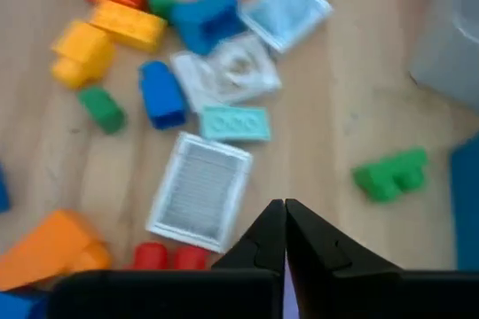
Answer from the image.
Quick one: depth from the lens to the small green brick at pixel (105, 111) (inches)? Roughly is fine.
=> 10 in
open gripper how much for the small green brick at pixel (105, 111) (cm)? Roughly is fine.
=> 2 cm
